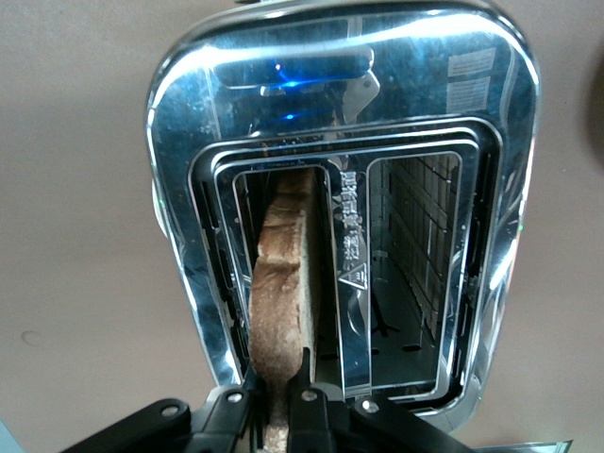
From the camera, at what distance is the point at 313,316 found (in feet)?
0.548

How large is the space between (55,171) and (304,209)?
0.920 ft

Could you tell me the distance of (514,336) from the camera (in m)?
0.435

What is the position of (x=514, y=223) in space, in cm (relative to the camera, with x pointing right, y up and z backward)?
(8.8, 0.3, -15.3)

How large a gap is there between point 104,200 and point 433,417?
315mm

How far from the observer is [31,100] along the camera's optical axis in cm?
28.9

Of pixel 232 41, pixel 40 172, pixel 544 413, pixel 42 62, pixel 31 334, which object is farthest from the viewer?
pixel 544 413

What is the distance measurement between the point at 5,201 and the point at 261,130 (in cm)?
32.3

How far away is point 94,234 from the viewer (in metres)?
0.346

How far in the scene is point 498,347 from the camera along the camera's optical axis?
0.443 metres

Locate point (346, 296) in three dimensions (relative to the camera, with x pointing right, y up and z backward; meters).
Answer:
(0.019, -0.030, -0.168)

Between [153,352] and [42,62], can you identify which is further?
[153,352]

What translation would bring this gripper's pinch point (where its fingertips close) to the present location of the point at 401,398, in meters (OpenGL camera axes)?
(0.065, -0.033, -0.042)

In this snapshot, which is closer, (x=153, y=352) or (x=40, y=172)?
(x=40, y=172)

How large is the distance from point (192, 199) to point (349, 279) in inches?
2.96

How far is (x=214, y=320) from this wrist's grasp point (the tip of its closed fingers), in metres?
0.038

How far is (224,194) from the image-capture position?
142mm

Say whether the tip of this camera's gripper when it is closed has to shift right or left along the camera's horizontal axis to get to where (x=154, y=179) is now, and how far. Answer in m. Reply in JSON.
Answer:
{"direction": "left", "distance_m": 0.048}

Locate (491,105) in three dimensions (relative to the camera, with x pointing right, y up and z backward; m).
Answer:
(0.066, 0.045, -0.129)

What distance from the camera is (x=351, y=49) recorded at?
0.390 feet

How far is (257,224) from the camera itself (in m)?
0.154

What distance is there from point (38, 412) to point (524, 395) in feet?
2.078

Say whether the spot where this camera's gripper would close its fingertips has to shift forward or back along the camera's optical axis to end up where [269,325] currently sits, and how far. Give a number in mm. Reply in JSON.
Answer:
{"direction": "back", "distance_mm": 39}

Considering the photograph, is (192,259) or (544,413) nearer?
(192,259)

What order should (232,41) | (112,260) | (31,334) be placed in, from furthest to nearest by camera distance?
1. (31,334)
2. (112,260)
3. (232,41)

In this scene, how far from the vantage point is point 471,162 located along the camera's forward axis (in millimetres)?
140
